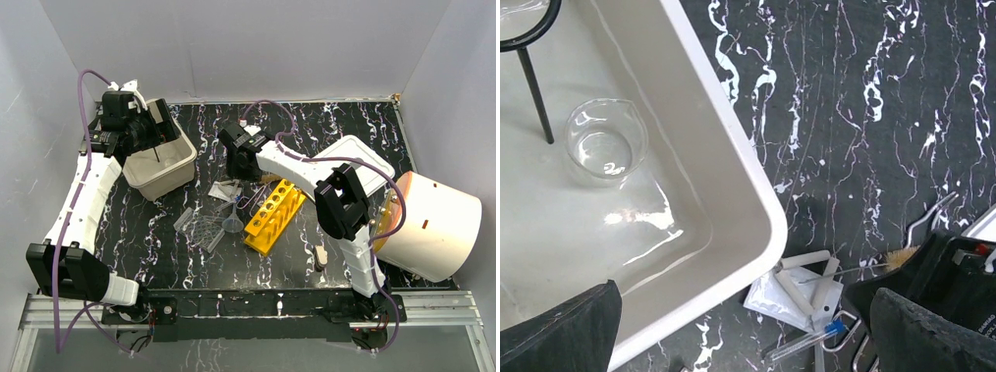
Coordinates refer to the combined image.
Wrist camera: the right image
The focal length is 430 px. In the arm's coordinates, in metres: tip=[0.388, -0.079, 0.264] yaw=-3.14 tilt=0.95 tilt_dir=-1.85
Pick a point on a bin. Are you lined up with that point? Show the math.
Bin: at (728, 137)
Where the gripper would land if lowered vertically: (644, 265)
Gap right in the image ≈ 0.029 m
Gap up in the image ≈ 0.081 m
Image right, in the arm's axes = (cos(yaw), sin(yaw)) = (cos(-3.14), sin(-3.14)) = (-1.000, -0.002)
Image up, in the arm's axes = (-sin(yaw), cos(yaw)) = (0.002, -1.000)
Move = gap right · image right + gap up · image up = 0.029 · (-1.000, -0.002) + 0.081 · (0.002, -1.000) = (-0.029, -0.081) m
Target = tip + move = (0.388, -0.079) + (-0.029, -0.081) = (0.359, -0.160) m
Distance to move = √((-0.029)² + (-0.081)²) = 0.086 m
Lined up (within 0.02 m)? 0.086 ≥ 0.02, so no
